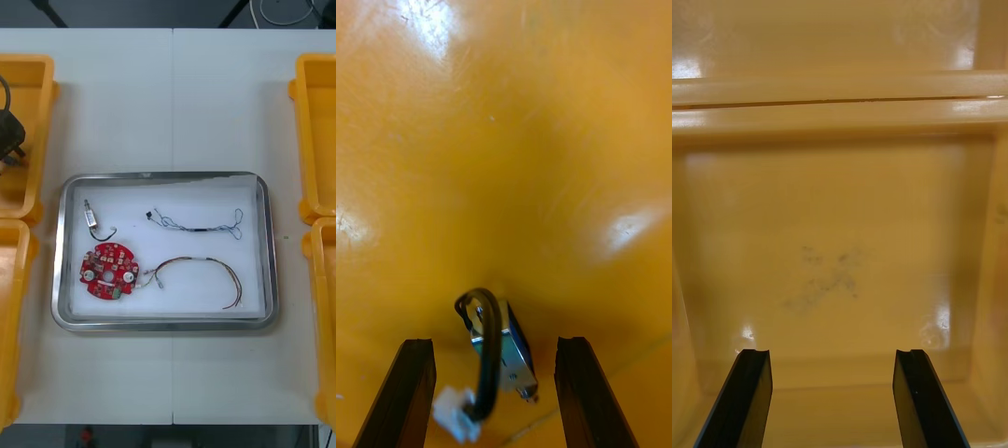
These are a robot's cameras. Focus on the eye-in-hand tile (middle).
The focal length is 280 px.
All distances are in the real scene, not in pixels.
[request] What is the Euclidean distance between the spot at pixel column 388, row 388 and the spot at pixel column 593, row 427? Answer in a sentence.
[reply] The actual distance between the spot at pixel column 388, row 388 and the spot at pixel column 593, row 427 is close to 57 millimetres.
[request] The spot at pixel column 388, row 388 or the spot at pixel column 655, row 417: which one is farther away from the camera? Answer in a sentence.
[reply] From the camera's viewpoint, the farther of the spot at pixel column 388, row 388 and the spot at pixel column 655, row 417 is the spot at pixel column 655, row 417.
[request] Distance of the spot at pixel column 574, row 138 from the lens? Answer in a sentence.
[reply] Seen from the camera, the spot at pixel column 574, row 138 lies at a depth of 80 millimetres.
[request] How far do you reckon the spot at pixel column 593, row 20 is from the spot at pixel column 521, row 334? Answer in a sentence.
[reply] Taking depth into account, the spot at pixel column 593, row 20 and the spot at pixel column 521, row 334 are 102 millimetres apart.
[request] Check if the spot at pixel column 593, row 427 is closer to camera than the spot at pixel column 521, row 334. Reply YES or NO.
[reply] YES.
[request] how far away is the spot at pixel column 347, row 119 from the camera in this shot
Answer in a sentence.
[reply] The spot at pixel column 347, row 119 sits 74 millimetres from the camera.
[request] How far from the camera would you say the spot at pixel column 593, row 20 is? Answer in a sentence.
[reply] The image puts the spot at pixel column 593, row 20 at a depth of 69 millimetres.
